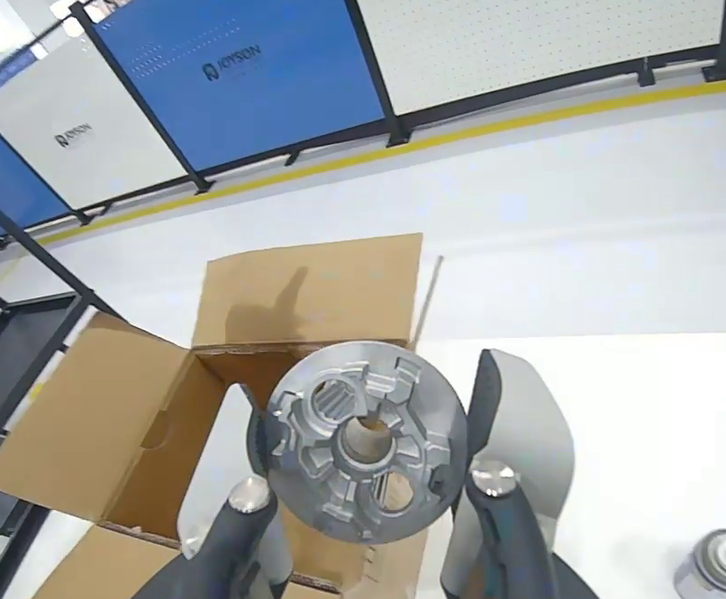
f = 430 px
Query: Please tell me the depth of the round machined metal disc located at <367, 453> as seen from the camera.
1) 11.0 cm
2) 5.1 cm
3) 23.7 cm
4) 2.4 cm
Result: 1
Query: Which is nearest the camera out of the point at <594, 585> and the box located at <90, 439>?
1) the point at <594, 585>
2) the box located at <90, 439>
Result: 1
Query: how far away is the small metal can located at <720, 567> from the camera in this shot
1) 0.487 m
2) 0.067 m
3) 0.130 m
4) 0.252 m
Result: 4
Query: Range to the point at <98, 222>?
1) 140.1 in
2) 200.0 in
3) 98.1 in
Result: 1
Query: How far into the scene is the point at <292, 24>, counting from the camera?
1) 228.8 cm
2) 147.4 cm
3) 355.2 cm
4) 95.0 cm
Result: 1
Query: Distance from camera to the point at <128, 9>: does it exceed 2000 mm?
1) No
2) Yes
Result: 2
